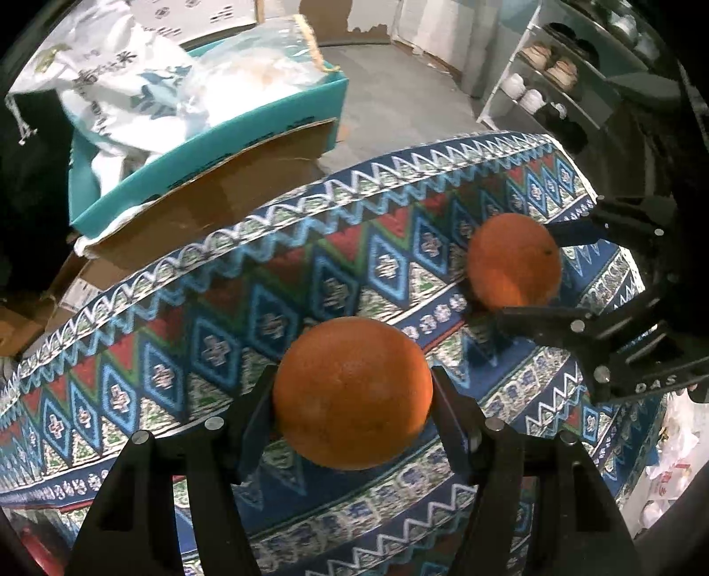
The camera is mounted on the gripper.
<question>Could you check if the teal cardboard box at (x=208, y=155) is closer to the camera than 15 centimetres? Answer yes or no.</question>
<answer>no</answer>
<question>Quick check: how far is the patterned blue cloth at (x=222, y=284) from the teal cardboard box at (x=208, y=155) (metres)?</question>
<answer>about 0.186 metres</answer>
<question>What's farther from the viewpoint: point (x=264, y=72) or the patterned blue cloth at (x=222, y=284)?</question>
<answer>point (x=264, y=72)</answer>
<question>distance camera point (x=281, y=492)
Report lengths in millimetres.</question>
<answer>about 118 millimetres</answer>
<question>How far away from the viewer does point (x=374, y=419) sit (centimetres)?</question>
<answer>about 8.2 centimetres</answer>
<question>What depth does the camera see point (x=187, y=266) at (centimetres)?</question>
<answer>about 12.2 centimetres</answer>
